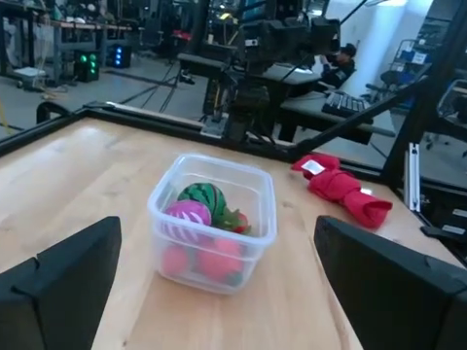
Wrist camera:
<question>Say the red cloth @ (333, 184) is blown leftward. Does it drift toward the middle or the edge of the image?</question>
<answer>The middle</answer>
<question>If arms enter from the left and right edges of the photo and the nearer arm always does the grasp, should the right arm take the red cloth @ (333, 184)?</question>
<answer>Yes</answer>
